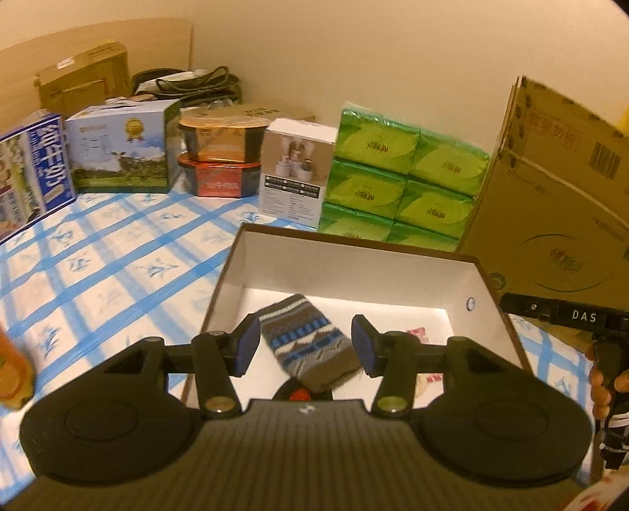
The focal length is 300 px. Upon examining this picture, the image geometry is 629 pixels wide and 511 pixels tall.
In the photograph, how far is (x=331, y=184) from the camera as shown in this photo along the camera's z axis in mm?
498

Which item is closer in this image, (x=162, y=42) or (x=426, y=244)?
(x=426, y=244)

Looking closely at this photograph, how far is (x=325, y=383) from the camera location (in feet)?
0.998

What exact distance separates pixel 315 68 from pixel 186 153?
2.405ft

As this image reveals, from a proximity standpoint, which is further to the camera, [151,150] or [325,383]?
[151,150]

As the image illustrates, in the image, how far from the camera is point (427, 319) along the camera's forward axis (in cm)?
43.1

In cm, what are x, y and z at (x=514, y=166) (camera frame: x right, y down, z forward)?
(32.6, -13.1, 36.5)

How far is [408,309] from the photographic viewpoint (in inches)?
17.43

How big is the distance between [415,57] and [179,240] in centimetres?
92.5

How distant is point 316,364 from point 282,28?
1.269m

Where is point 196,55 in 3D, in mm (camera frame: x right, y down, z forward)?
(-619, -1087, 1300)

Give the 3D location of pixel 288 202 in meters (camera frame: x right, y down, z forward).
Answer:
(-0.036, -0.092, 0.575)

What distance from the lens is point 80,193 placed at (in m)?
0.572

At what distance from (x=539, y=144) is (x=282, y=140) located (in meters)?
0.442

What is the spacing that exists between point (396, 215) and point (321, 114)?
31.03 inches

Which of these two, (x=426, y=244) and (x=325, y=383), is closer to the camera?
(x=325, y=383)

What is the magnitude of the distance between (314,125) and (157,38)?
1.275 metres

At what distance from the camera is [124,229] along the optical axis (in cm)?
49.6

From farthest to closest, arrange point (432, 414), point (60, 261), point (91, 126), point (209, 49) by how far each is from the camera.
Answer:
point (209, 49), point (91, 126), point (60, 261), point (432, 414)

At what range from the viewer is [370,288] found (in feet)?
1.389

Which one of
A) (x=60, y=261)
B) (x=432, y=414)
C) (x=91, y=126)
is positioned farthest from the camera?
(x=91, y=126)

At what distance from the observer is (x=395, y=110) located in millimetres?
940

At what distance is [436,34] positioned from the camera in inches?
27.85
